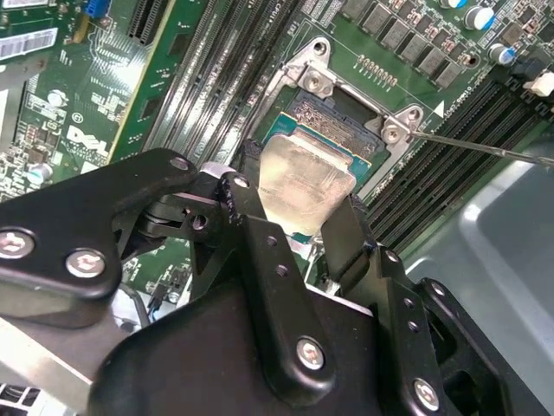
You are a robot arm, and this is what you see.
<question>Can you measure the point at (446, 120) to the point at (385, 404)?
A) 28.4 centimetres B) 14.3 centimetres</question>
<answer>B)</answer>
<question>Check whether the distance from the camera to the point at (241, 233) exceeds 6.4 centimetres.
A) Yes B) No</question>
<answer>A)</answer>
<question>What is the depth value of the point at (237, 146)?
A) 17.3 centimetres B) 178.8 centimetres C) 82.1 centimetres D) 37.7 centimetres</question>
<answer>A)</answer>
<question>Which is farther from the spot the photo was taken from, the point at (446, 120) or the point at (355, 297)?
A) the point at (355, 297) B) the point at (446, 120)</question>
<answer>B)</answer>
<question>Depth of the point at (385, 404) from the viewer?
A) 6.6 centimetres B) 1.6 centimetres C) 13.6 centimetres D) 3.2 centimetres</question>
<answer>A)</answer>
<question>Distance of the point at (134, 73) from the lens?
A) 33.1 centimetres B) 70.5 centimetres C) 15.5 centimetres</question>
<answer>C)</answer>
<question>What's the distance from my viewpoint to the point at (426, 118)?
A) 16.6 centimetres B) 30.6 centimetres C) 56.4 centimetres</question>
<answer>A)</answer>
